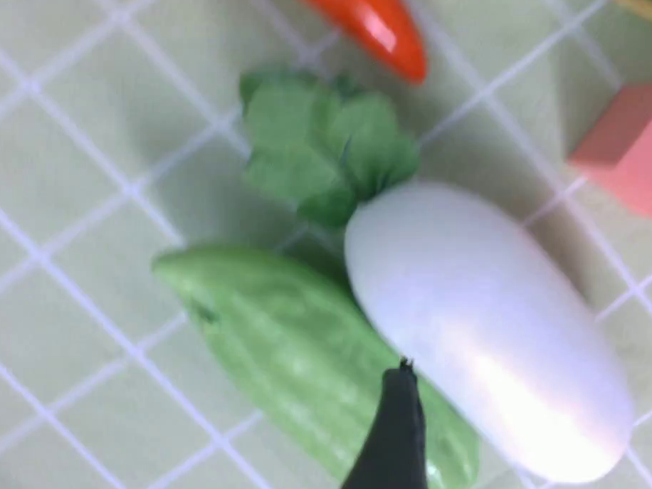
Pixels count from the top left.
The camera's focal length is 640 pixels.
From the camera's viewpoint, the farther of point (154, 287) and the green vegetable at (290, 347) is point (154, 287).
As for the radish at (484, 327) and point (623, 49), the farther away is point (623, 49).
The camera sees point (566, 65) at a depth of 233 mm.
